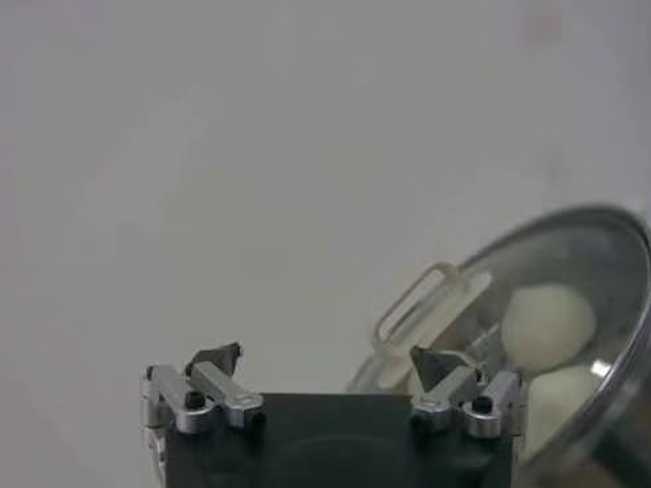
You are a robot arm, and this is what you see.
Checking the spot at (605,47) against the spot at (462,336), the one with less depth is the spot at (462,336).
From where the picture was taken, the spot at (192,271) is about 65.5 centimeters away.
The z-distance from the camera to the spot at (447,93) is 68.4 centimeters.
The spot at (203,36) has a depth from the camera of 65.3 centimeters.
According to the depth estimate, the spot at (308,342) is 66.5 centimeters from the camera.
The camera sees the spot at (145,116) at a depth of 64.3 centimeters.
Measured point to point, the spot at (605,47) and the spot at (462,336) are 59.2 centimeters apart.
